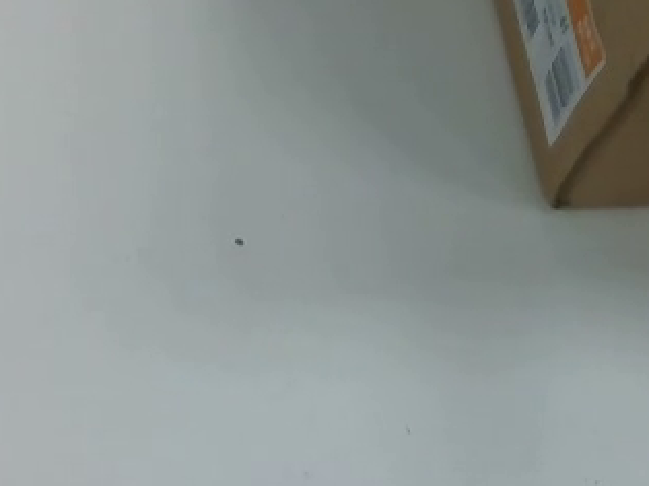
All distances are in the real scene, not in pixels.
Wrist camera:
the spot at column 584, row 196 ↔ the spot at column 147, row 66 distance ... 15.8 centimetres
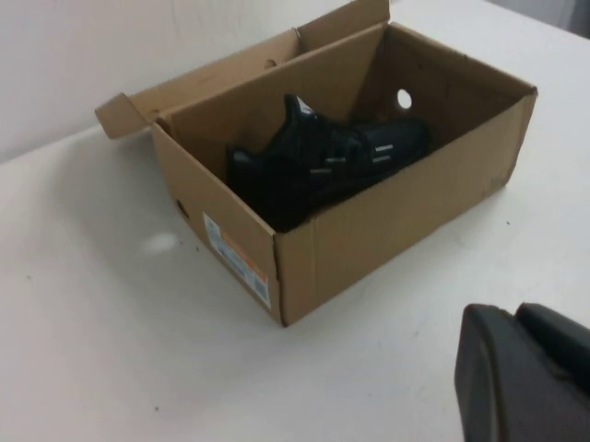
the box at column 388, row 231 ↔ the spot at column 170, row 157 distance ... 22.1 centimetres
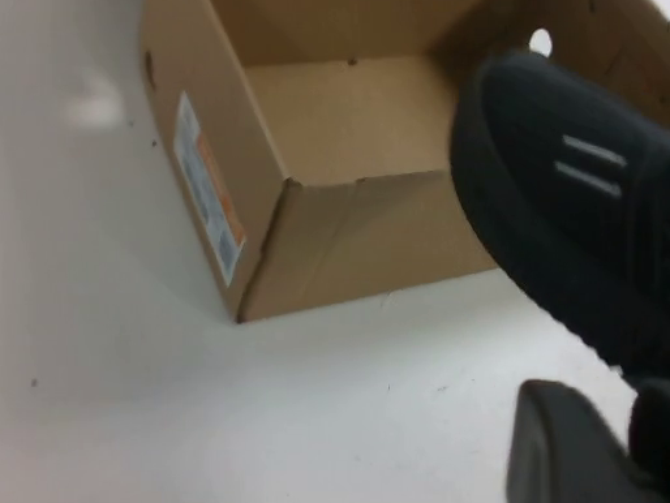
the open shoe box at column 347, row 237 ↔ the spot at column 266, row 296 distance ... 5.8 centimetres
